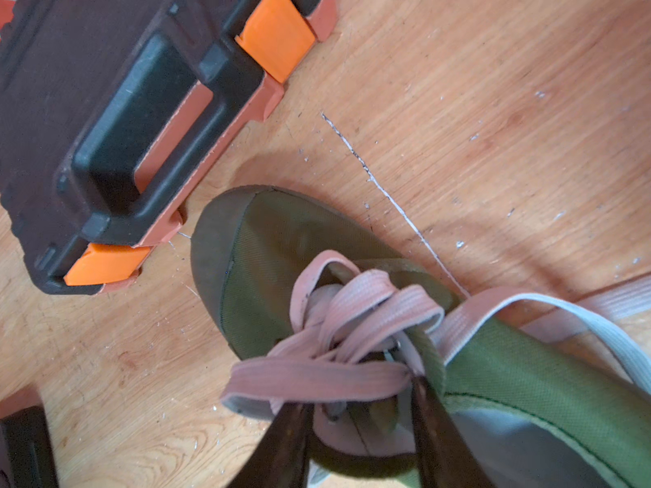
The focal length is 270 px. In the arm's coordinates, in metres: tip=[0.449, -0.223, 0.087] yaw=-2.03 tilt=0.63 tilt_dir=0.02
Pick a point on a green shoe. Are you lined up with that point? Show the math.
Green shoe: pixel (259, 285)
Where the gripper would land if lowered vertically: (398, 337)
Gap right in the picture ≈ -0.062 m
Gap up in the picture ≈ 0.031 m
Picture right, in the arm's axes = (cos(yaw), sin(yaw)) = (cos(-2.03), sin(-2.03)) = (-0.443, -0.896)
Picture up, in the arm's axes = (-sin(yaw), cos(yaw)) = (0.896, -0.443)
Move = gap right × picture right + gap up × picture up = -0.062 × (-0.443, -0.896) + 0.031 × (0.896, -0.443) = (0.055, 0.042) m
New position = tip + move = (0.449, -0.223) + (0.055, 0.042) = (0.504, -0.181) m
Length of the move = √(0.055² + 0.042²) = 0.069 m
Lined up (within 0.02 m)? 0.069 ≥ 0.02, so no
